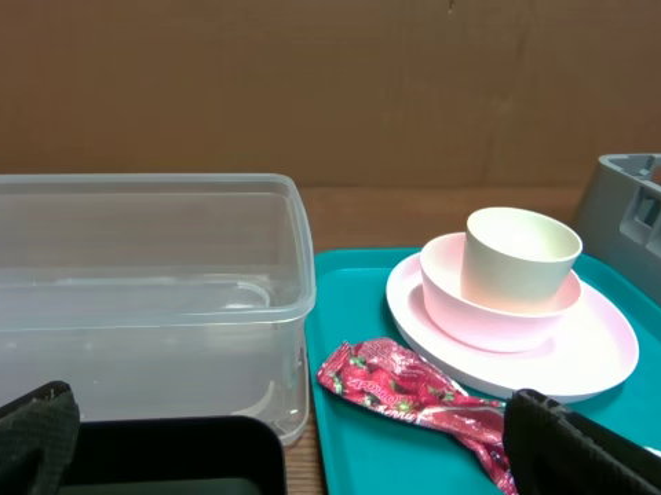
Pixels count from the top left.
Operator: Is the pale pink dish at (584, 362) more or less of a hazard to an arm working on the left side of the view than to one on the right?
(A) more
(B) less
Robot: B
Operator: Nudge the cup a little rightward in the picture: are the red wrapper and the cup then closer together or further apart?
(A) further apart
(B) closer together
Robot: A
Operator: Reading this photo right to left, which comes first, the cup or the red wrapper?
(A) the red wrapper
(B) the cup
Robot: B
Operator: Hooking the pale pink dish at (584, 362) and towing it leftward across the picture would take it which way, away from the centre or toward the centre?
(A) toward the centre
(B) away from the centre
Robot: A
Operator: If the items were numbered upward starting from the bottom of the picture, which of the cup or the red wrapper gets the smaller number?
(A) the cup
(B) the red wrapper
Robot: B
